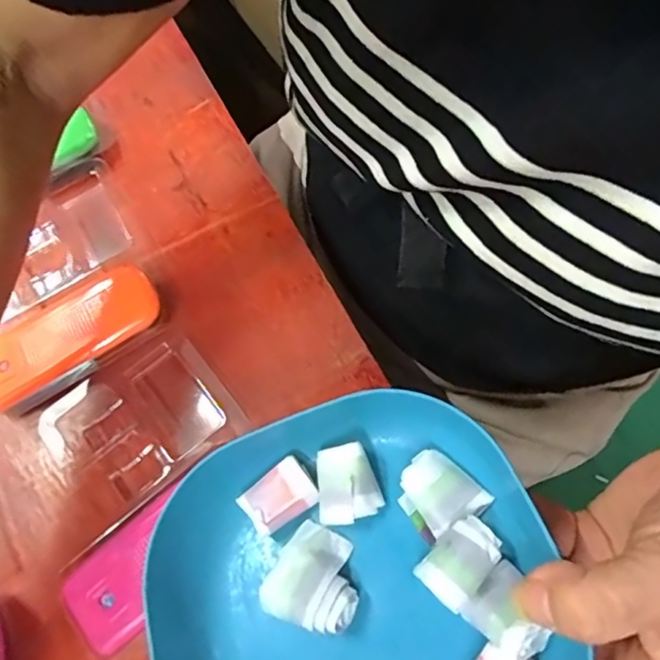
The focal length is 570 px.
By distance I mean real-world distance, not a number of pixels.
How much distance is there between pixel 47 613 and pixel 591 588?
25.3cm

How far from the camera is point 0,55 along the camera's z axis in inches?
9.08

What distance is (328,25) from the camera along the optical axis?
234 mm

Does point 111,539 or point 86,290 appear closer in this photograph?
point 111,539

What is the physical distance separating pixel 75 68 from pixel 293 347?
173 mm

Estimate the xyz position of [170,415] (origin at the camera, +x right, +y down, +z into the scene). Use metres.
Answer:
(-0.087, 0.047, 0.320)

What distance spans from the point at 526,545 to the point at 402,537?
0.049 m

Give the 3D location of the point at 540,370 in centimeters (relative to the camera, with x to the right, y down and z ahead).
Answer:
(12.8, 2.4, 34.1)

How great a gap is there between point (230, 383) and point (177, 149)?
0.555 ft

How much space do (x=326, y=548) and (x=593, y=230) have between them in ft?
0.539

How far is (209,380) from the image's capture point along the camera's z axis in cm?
32.7

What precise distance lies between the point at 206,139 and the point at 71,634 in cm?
29.7

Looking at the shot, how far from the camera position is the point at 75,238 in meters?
0.369

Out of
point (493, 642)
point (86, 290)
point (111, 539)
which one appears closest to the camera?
point (493, 642)

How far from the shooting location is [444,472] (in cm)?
22.9

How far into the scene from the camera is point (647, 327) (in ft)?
0.758

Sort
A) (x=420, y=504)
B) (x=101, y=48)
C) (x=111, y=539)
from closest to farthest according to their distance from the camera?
(x=420, y=504) → (x=101, y=48) → (x=111, y=539)

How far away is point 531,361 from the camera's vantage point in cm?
33.8

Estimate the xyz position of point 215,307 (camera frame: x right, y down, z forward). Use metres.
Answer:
(-0.068, -0.013, 0.344)

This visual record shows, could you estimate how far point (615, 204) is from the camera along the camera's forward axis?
7.95 inches

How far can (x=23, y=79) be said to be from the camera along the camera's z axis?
0.244 metres

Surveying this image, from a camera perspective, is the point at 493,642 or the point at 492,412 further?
the point at 492,412

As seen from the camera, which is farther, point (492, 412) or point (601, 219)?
point (492, 412)
